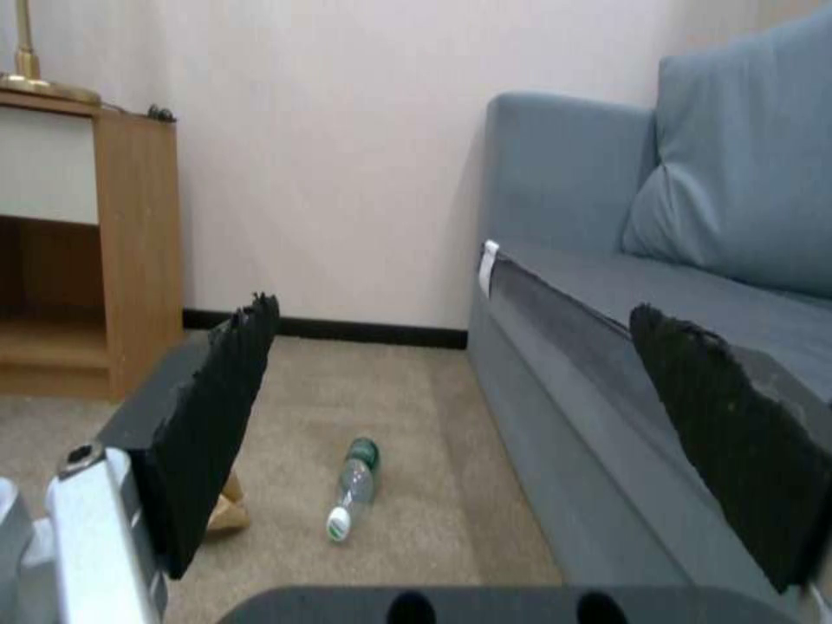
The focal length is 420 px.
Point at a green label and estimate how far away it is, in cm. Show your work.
Location: (362, 449)
Edge pixels: (351, 444), (379, 460)
Size in pixels = sqrt((379 - 351)^2 + (460 - 444)^2) = 32 px
Actual size: about 5.2 cm
Distance from the camera = focal length * actual size / size in pixels = 420 * 5.2 / 32 = 68.2 cm
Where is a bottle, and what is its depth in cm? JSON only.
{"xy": [356, 482], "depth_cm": 67.5}
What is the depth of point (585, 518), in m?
0.531
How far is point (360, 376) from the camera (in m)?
1.117
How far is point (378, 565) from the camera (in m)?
0.600
